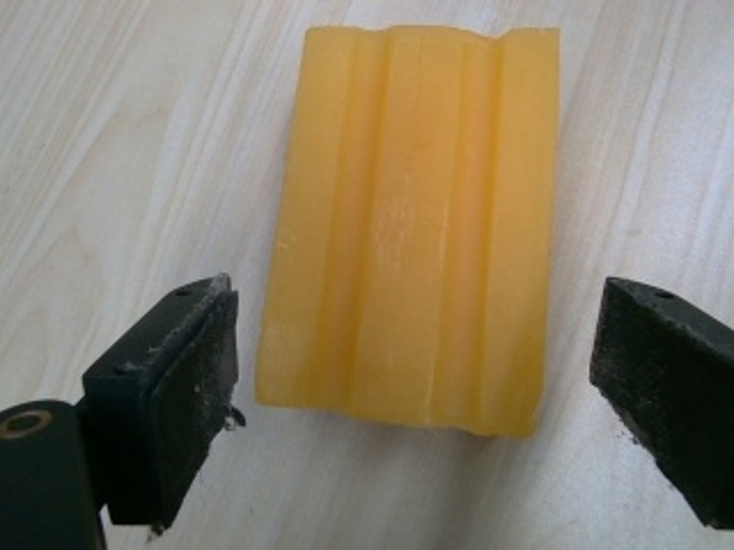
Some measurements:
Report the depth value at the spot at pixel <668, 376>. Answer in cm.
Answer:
about 7.8 cm
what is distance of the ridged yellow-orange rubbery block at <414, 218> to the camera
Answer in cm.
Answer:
about 12.6 cm
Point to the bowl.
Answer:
not found
